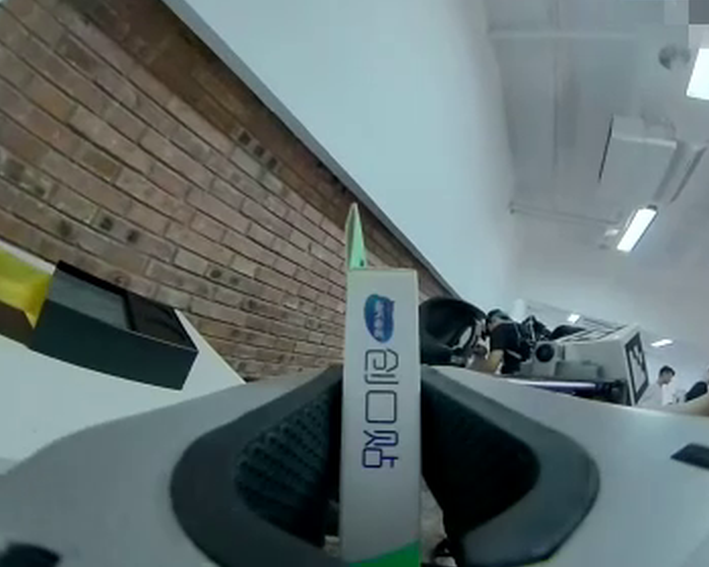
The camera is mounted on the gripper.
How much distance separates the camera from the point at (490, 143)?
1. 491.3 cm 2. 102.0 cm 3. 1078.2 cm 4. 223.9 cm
4.
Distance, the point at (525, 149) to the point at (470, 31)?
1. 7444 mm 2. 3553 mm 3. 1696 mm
3.
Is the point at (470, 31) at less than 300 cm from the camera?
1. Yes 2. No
1.
